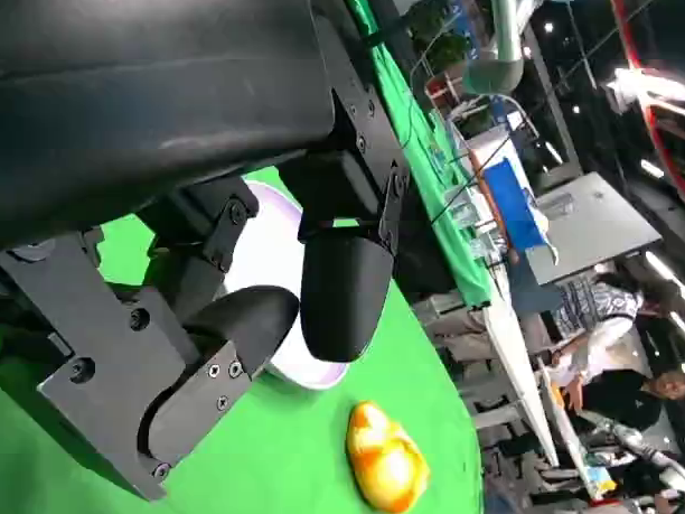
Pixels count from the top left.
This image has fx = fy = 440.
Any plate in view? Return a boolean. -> True
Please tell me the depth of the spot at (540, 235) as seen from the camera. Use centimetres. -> 105.9 centimetres.
